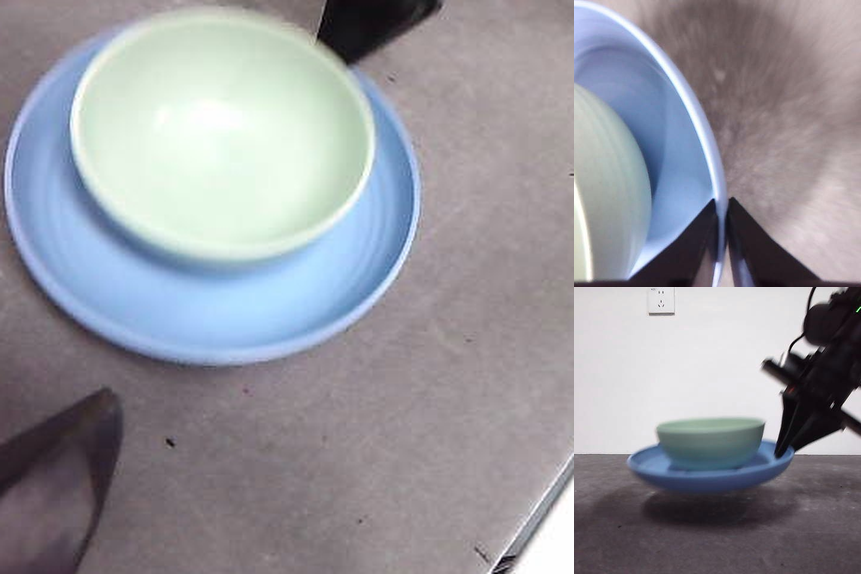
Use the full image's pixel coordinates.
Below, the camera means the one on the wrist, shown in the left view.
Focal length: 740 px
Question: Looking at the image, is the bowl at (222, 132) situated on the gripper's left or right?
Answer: Left.

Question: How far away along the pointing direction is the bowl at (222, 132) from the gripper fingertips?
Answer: 332 millimeters.

